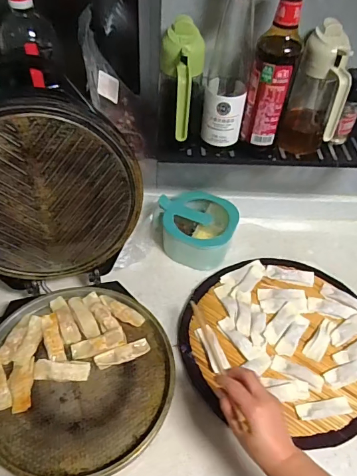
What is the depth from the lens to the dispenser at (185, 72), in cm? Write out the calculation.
Edge pixels: (183, 14), (182, 144)
Physical size across the view ≈ 19.5 cm
Size in pixels = √((183 - 182)² + (144 - 14)²) = 130 px
Focal length ≈ 400 px
Distance from the camera = focal length × physical size / size in pixels = 400 × 19.5 / 130 = 60.0 cm
